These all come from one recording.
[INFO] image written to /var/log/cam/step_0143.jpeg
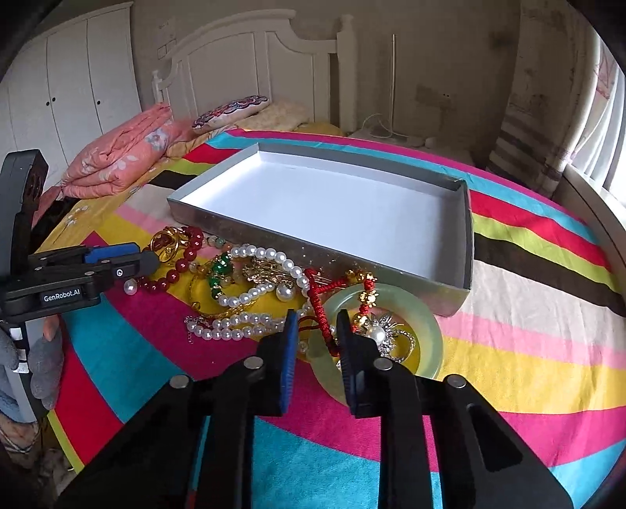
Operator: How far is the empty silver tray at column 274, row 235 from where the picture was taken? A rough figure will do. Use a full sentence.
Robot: The empty silver tray at column 274, row 235 appears at a camera distance of 17 centimeters.
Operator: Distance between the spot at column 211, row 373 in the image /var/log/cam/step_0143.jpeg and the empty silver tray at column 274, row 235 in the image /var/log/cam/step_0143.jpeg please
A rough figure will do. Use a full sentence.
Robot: Measured point to point, the spot at column 211, row 373 in the image /var/log/cam/step_0143.jpeg and the empty silver tray at column 274, row 235 in the image /var/log/cam/step_0143.jpeg are 10 centimeters apart.
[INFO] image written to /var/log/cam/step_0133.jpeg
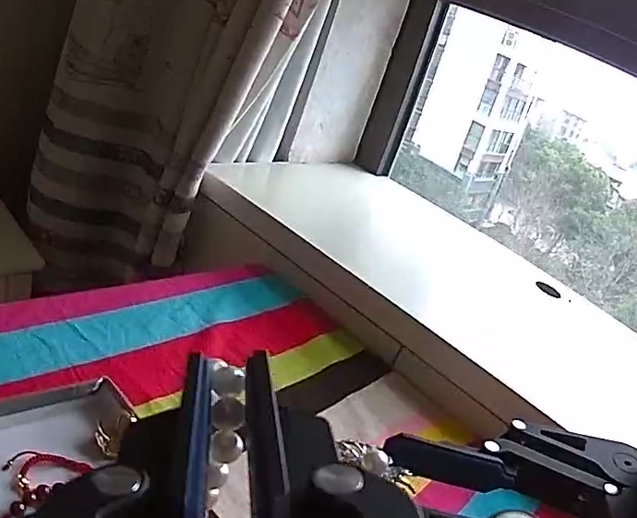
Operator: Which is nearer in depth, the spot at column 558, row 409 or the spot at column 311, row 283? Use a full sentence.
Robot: Measured from the camera, the closer of the spot at column 558, row 409 and the spot at column 311, row 283 is the spot at column 558, row 409.
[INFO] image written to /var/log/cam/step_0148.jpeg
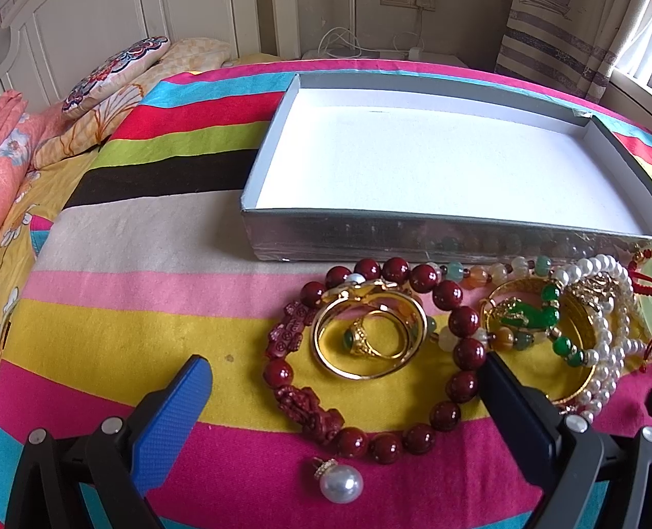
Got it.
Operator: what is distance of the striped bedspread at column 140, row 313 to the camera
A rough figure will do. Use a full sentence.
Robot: Measured from the camera, the striped bedspread at column 140, row 313 is 13 centimeters away.
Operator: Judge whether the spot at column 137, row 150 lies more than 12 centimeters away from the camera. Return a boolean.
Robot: True
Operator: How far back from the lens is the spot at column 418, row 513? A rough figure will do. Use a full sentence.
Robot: The distance from the camera to the spot at column 418, row 513 is 8 centimeters.
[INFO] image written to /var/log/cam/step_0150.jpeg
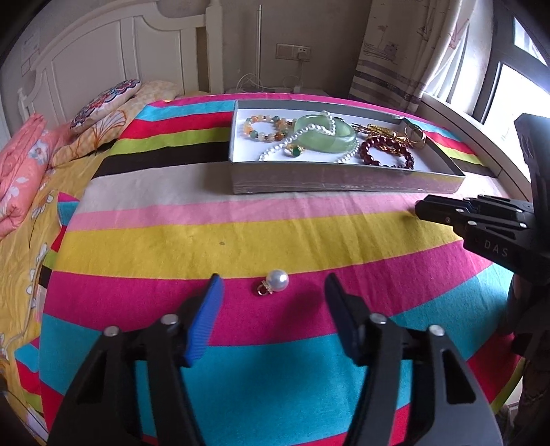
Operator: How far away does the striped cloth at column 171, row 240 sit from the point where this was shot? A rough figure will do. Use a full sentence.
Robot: The image puts the striped cloth at column 171, row 240 at a depth of 15 centimeters.
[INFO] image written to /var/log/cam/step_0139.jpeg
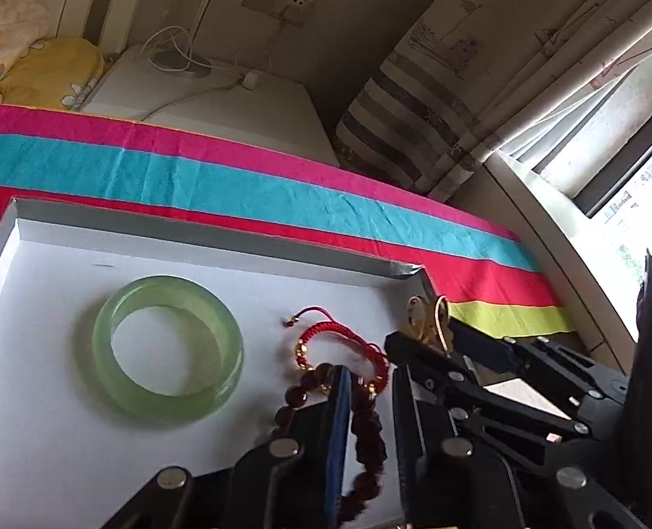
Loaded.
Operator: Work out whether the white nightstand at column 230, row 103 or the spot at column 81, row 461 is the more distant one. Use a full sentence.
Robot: Given the white nightstand at column 230, row 103 and the spot at column 81, row 461, the farther one from the lens is the white nightstand at column 230, row 103.
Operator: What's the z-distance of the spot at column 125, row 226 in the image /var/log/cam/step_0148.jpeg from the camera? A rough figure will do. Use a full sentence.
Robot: The camera depth at the spot at column 125, row 226 in the image /var/log/cam/step_0148.jpeg is 17 centimeters.
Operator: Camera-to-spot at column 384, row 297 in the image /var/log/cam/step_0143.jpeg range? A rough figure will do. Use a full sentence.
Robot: From the look of it, the spot at column 384, row 297 in the image /var/log/cam/step_0143.jpeg is 14 centimeters from the camera.
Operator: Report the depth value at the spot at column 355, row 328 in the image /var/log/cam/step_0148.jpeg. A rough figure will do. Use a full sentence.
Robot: The camera is separated from the spot at column 355, row 328 in the image /var/log/cam/step_0148.jpeg by 11 centimeters.
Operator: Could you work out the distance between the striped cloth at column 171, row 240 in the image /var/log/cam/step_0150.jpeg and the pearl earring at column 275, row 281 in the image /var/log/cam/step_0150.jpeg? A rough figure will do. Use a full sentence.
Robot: The direct distance between the striped cloth at column 171, row 240 in the image /var/log/cam/step_0150.jpeg and the pearl earring at column 275, row 281 in the image /var/log/cam/step_0150.jpeg works out to 8 centimeters.
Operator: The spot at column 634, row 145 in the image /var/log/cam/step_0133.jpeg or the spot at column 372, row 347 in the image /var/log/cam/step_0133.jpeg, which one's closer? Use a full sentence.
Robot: Looking at the spot at column 372, row 347 in the image /var/log/cam/step_0133.jpeg and the spot at column 634, row 145 in the image /var/log/cam/step_0133.jpeg, the camera sits closer to the spot at column 372, row 347 in the image /var/log/cam/step_0133.jpeg.
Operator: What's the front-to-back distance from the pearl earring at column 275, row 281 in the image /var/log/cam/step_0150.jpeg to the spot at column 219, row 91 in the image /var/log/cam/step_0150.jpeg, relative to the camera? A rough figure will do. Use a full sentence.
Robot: The distance from the camera to the spot at column 219, row 91 in the image /var/log/cam/step_0150.jpeg exceeds that to the pearl earring at column 275, row 281 in the image /var/log/cam/step_0150.jpeg by 75 centimeters.
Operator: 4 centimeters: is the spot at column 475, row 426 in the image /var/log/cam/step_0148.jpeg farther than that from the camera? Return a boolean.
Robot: True
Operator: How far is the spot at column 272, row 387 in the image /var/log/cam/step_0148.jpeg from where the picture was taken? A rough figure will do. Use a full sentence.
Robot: Looking through the camera, the spot at column 272, row 387 in the image /var/log/cam/step_0148.jpeg is about 10 centimeters away.
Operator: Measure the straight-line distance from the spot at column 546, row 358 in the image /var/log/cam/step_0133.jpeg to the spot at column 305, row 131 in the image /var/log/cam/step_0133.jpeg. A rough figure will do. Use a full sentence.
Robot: distance from the spot at column 546, row 358 in the image /var/log/cam/step_0133.jpeg to the spot at column 305, row 131 in the image /var/log/cam/step_0133.jpeg is roughly 58 centimeters
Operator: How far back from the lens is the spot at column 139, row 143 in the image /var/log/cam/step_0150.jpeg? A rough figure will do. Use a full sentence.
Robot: Relative to the camera, the spot at column 139, row 143 in the image /var/log/cam/step_0150.jpeg sits at a depth of 24 centimeters.
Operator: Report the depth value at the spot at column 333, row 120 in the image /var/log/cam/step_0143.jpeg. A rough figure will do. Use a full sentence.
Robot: Looking through the camera, the spot at column 333, row 120 in the image /var/log/cam/step_0143.jpeg is about 100 centimeters away.
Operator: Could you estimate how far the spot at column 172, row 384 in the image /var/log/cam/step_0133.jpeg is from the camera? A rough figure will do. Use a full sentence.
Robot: The camera's distance to the spot at column 172, row 384 in the image /var/log/cam/step_0133.jpeg comes out to 52 centimeters.
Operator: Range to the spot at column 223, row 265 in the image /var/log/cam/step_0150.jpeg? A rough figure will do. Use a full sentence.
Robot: The camera depth at the spot at column 223, row 265 in the image /var/log/cam/step_0150.jpeg is 14 centimeters.
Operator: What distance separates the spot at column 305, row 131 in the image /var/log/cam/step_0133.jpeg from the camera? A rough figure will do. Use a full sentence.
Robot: The spot at column 305, row 131 in the image /var/log/cam/step_0133.jpeg appears at a camera distance of 101 centimeters.
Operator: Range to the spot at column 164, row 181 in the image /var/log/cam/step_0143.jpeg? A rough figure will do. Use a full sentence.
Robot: From where the picture was taken, the spot at column 164, row 181 in the image /var/log/cam/step_0143.jpeg is about 34 centimeters away.
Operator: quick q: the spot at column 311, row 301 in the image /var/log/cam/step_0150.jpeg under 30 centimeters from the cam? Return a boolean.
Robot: True
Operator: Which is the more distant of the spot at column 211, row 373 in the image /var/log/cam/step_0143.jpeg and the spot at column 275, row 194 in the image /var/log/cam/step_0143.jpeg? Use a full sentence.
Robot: Ranking the spot at column 211, row 373 in the image /var/log/cam/step_0143.jpeg and the spot at column 275, row 194 in the image /var/log/cam/step_0143.jpeg by depth, the farther comes out as the spot at column 275, row 194 in the image /var/log/cam/step_0143.jpeg.
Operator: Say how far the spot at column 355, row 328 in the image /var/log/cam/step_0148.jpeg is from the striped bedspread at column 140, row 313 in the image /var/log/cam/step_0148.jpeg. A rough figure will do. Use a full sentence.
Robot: As the crow flies, the spot at column 355, row 328 in the image /var/log/cam/step_0148.jpeg to the striped bedspread at column 140, row 313 in the image /var/log/cam/step_0148.jpeg is 10 centimeters.
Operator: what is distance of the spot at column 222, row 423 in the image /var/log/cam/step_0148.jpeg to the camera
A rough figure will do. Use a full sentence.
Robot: The distance between the lens and the spot at column 222, row 423 in the image /var/log/cam/step_0148.jpeg is 10 centimeters.
